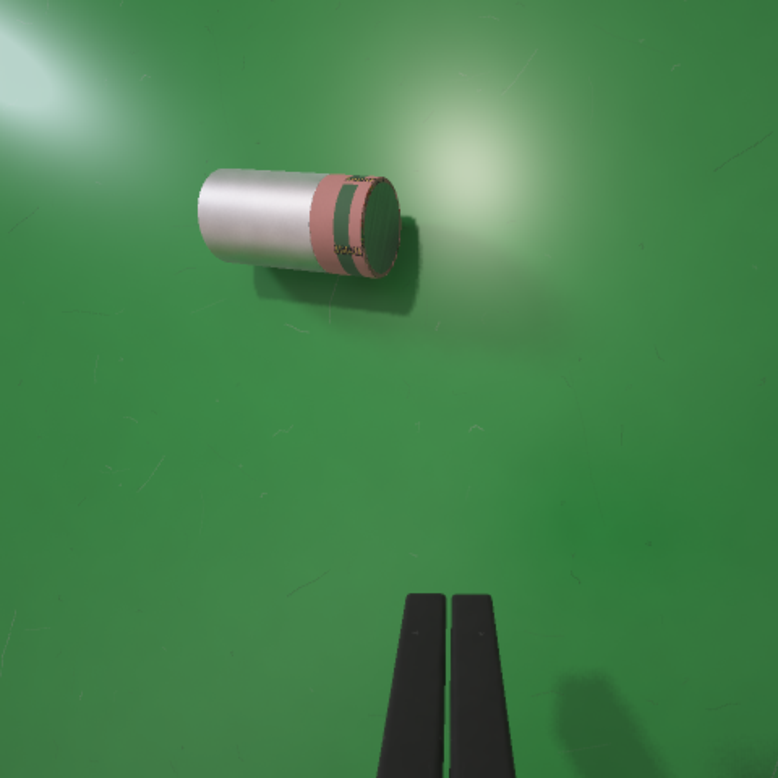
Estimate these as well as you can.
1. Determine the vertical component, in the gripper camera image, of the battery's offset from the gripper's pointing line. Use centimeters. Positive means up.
9.0
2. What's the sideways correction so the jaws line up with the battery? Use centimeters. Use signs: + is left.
4.7
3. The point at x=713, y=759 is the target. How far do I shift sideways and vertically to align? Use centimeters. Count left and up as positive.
[-7.9, -7.2]
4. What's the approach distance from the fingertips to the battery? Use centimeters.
8.6
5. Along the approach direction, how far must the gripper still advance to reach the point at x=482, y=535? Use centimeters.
8.2
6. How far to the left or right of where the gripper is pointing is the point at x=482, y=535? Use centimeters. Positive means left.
-1.1
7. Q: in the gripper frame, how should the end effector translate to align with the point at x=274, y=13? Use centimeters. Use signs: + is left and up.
[7.1, 18.0]
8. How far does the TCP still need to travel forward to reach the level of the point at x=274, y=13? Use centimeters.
14.6
